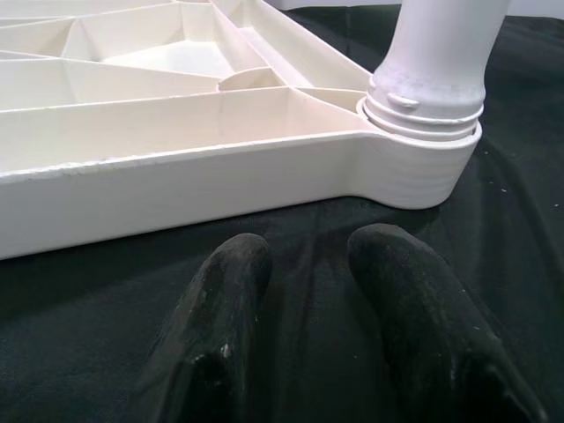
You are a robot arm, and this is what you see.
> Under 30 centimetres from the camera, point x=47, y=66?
Yes.
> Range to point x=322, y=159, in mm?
127 millimetres.
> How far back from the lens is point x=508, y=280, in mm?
115 millimetres.
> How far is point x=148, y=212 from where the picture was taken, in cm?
11.6 centimetres.
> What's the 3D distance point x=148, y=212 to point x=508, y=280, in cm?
11.9 centimetres.
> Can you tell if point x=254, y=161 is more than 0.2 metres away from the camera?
No.
